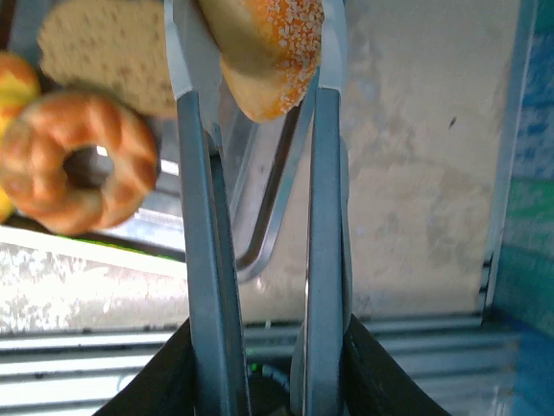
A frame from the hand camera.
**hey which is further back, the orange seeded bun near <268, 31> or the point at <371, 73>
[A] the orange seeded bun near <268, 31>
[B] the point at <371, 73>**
[B]

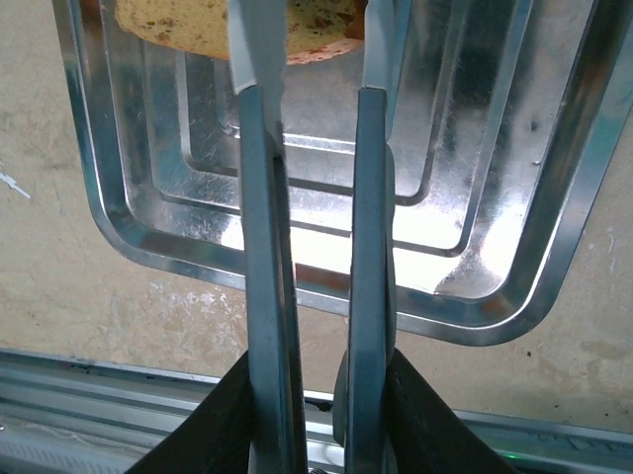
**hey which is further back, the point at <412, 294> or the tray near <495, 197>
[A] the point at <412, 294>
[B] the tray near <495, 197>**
[A]

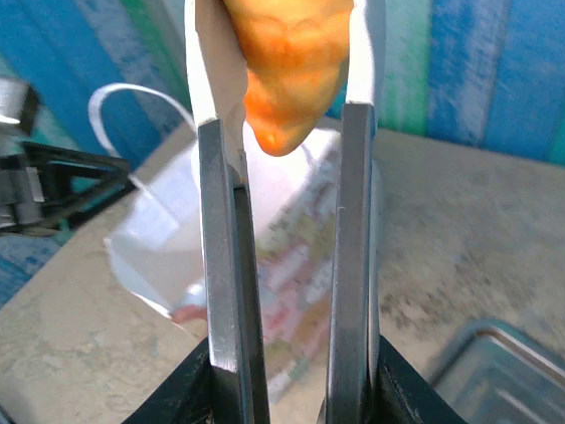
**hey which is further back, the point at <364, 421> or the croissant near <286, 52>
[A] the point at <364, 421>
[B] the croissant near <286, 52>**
[B]

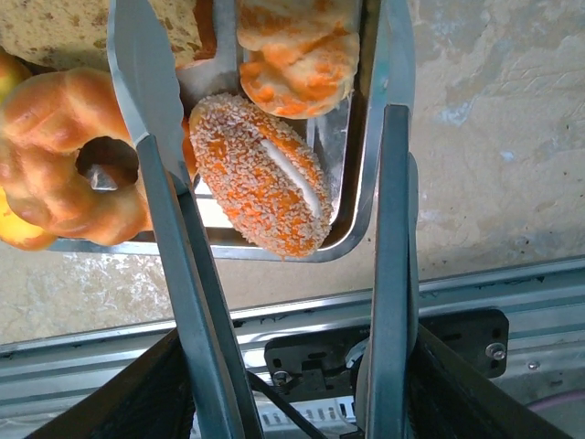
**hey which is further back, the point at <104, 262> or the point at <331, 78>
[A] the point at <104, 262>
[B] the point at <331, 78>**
[A]

